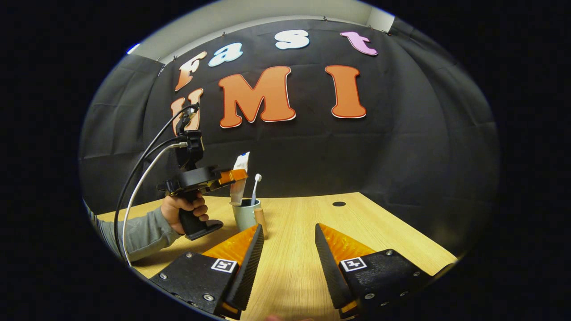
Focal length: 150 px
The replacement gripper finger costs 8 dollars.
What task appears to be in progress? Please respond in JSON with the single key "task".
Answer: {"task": "handling toothbrushing items at a cup with hand-held grippers"}
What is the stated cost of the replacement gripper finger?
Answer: The replacement gripper finger costs 8 dollars.
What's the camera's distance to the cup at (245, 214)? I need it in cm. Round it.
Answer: 33 cm
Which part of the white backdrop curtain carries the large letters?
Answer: The backdrop is black, not white.
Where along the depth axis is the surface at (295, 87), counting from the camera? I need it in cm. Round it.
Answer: 54 cm
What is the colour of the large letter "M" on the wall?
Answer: Orange.
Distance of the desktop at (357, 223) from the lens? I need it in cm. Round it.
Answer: 37 cm
